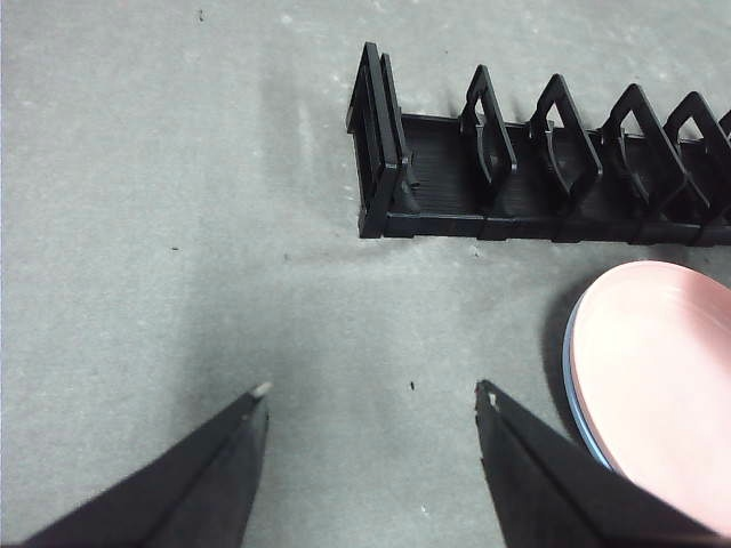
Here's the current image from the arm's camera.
TCP to the pink plate at x=651, y=339 along tool axis - 244 millimeters
TCP to the rack at x=473, y=174 along tool axis - 330 millimeters
the pink plate at x=651, y=339 left-right relation to gripper - right
sideways move to the rack at x=473, y=174 - right 82 millimeters
